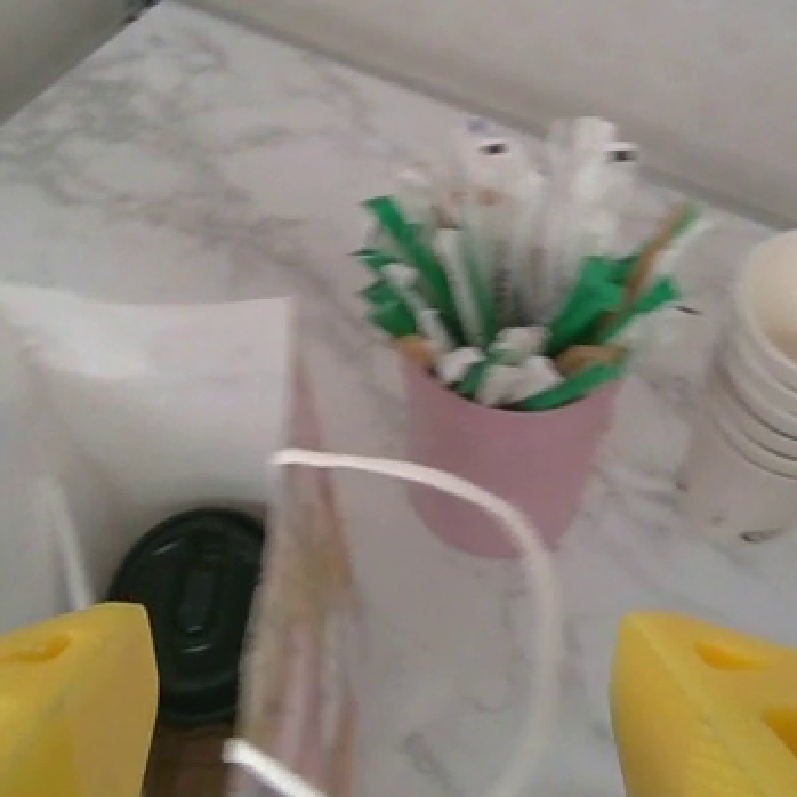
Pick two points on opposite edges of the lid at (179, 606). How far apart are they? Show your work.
Physical span ~ 8.6 cm
Endpoints: (160, 720), (197, 510)
Span in the image = sqrt((197 - 160)**2 + (720 - 510)**2) = 213 px
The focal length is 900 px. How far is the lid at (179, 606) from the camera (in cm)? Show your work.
Distance from the camera = focal length * physical span / span in the image = 900 * 8.6 / 213 = 36.3 cm
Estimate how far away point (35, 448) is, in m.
0.35
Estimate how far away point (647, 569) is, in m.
0.51
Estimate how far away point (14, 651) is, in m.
0.08
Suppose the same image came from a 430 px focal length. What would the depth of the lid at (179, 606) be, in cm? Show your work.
Distance from the camera = focal length * physical span / span in the image = 430 * 8.6 / 213 = 17.4 cm
